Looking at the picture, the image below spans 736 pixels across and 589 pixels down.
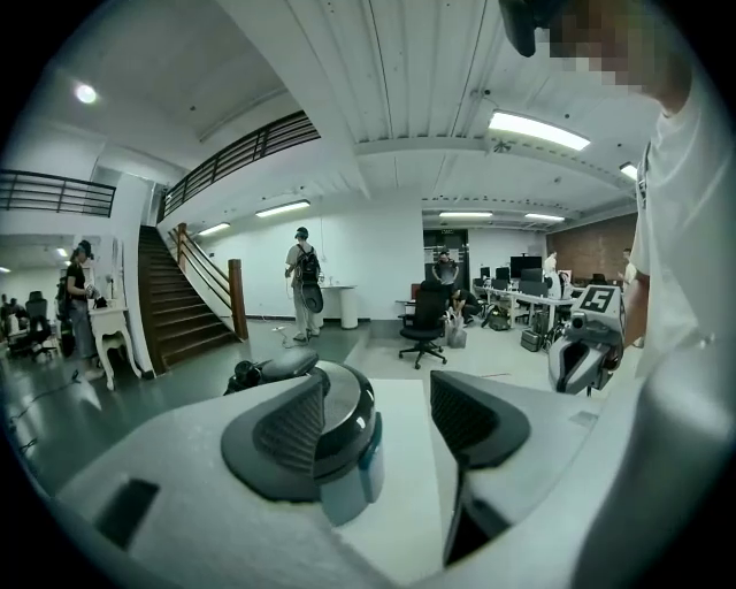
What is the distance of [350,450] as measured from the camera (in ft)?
0.540

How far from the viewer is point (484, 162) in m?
2.006

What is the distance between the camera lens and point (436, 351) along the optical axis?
8.105 ft

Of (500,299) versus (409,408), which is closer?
(409,408)

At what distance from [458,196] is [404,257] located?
6.479 feet

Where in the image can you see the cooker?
(344,433)

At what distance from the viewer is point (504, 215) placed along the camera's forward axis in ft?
12.662

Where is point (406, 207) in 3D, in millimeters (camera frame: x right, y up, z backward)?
(625, 1598, -3055)

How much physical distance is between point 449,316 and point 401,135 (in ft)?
9.911

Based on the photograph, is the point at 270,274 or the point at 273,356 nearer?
the point at 273,356

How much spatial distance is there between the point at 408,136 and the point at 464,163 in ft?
3.530

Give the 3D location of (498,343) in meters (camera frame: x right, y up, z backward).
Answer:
(2.104, -0.863, -2.491)

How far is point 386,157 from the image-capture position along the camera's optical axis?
2.085 meters

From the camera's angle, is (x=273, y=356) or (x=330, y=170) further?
(x=330, y=170)

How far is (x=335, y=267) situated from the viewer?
3336 millimetres

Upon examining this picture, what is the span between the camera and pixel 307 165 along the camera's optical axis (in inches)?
84.15

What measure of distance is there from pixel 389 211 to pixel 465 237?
3.345 m

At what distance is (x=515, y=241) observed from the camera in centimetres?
459.3
